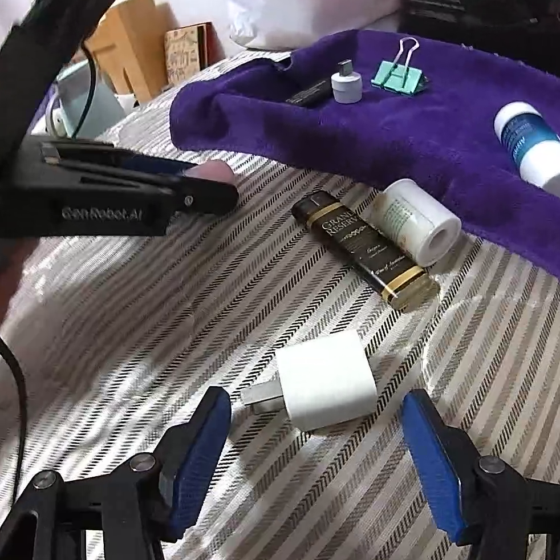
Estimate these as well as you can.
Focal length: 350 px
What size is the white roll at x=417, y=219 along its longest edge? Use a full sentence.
Judging from the image, the white roll at x=417, y=219 is about 41 millimetres long.

